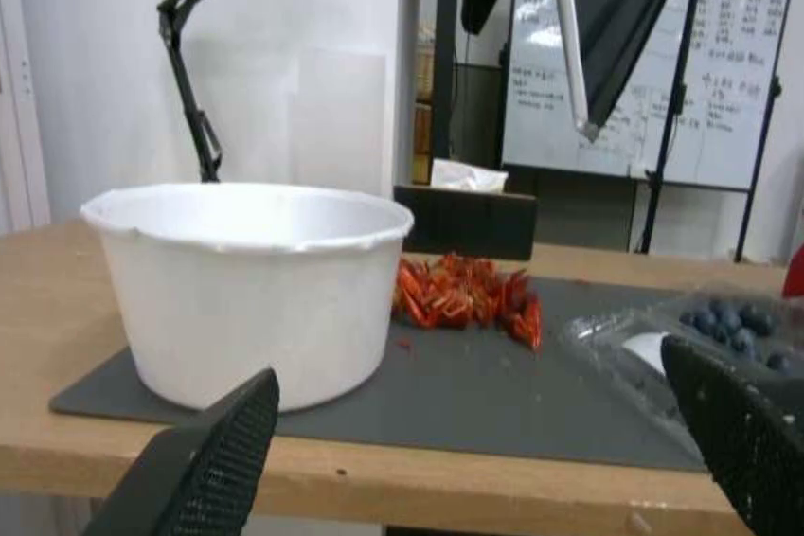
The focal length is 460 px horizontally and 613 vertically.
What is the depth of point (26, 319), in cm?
40.1
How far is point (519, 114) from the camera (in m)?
2.444
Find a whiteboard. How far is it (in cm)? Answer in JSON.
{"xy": [740, 16], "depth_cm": 234.4}
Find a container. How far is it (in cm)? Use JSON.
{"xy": [241, 278], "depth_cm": 25.7}
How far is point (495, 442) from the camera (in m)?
0.299
